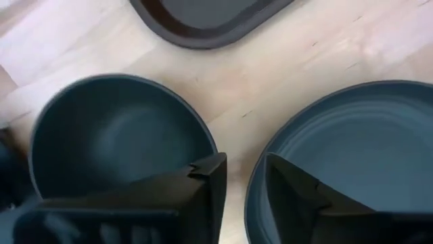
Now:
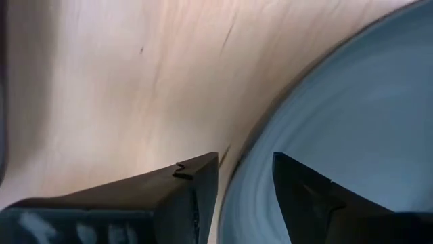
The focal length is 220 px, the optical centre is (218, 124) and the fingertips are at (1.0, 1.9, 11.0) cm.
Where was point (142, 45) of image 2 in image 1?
[317, 41]
